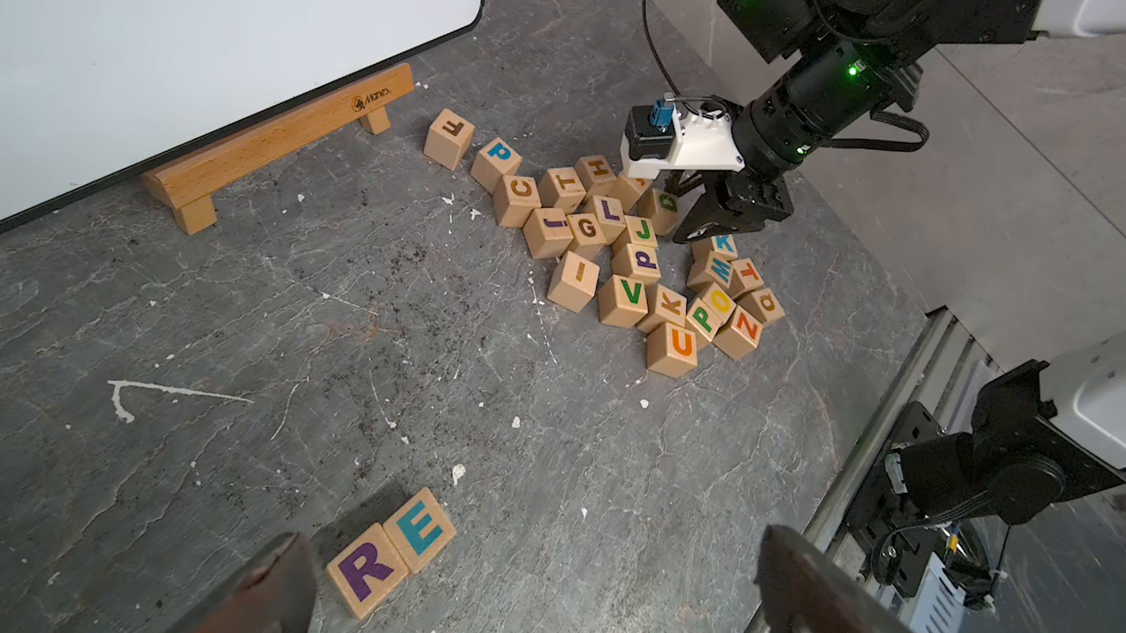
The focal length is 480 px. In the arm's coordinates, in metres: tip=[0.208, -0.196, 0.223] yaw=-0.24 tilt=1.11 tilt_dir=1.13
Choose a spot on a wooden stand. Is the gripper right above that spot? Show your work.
Wooden stand: pixel (181, 182)
Going straight down, the gripper lands at: (389, 614)
Error right in the picture ≈ -0.152 m
Error up in the picture ≈ 0.185 m
Picture right, in the arm's axes = (cos(yaw), sin(yaw)) = (cos(-0.24), sin(-0.24)) = (0.971, -0.238)
Picture up, in the arm's axes = (-sin(yaw), cos(yaw)) = (0.238, 0.971)
Move = error right · picture right + error up · picture up = -0.152 · (0.971, -0.238) + 0.185 · (0.238, 0.971) = (-0.104, 0.216) m
Target = tip + move = (0.208, -0.196) + (-0.104, 0.216) = (0.104, 0.020) m
Length of the move = √((-0.104)² + 0.216²) = 0.240 m
Lined up (within 0.02 m)? 0.240 ≥ 0.02, so no
